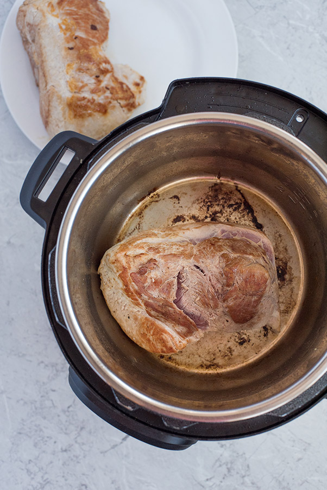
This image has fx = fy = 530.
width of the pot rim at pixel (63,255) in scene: 23.3 centimeters
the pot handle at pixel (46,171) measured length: 7.9 centimeters
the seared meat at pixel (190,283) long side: 14.8 centimeters
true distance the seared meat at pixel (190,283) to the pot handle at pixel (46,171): 15.4 centimeters
